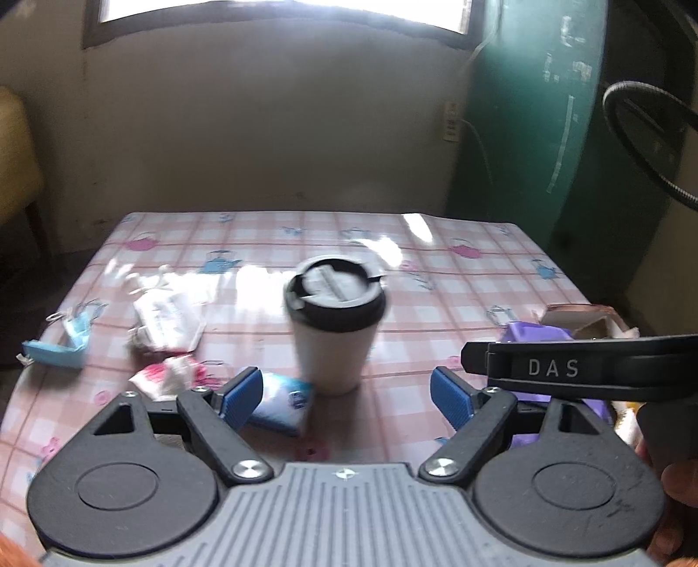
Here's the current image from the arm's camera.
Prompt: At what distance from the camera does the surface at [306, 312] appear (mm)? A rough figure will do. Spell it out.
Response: two hundred forty-two millimetres

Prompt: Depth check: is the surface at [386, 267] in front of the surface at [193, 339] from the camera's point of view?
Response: no

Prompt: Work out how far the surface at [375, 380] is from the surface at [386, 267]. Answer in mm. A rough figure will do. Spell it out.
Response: two hundred eighteen millimetres

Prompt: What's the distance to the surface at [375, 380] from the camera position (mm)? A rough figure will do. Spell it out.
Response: three hundred thirty-nine millimetres

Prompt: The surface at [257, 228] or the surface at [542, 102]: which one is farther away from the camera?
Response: the surface at [542, 102]

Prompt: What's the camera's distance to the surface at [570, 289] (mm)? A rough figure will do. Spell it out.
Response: five hundred twenty millimetres

